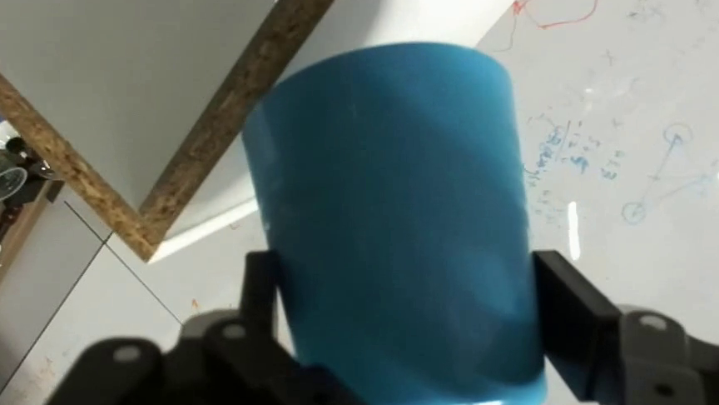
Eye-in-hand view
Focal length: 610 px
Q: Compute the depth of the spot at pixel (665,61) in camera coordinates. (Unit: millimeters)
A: Roughly 1111 mm
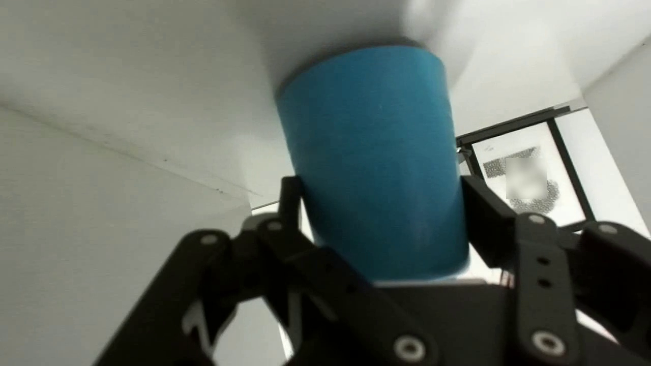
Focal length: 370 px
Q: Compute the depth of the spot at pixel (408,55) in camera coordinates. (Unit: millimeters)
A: Roughly 139 mm
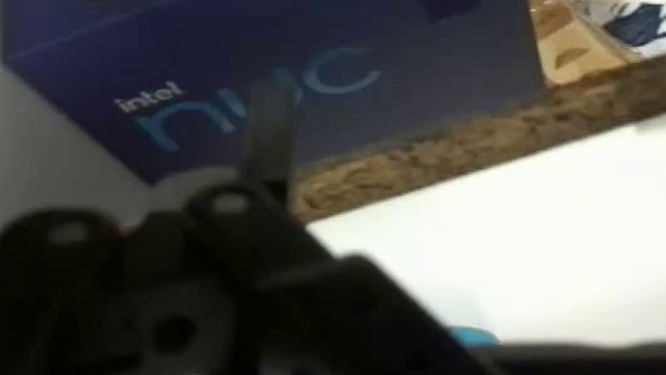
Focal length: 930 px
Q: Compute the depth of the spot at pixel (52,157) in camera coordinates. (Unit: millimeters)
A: Roughly 312 mm
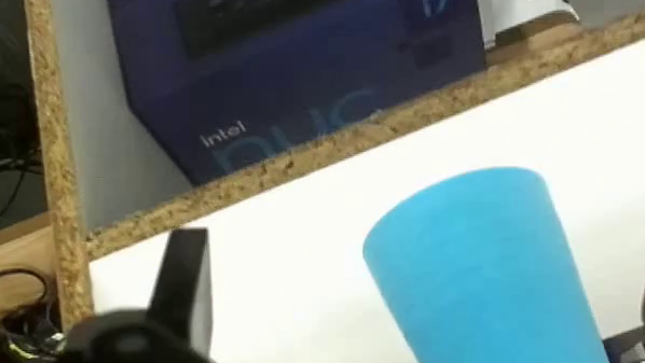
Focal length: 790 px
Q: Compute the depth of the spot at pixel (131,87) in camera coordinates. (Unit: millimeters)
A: Roughly 397 mm
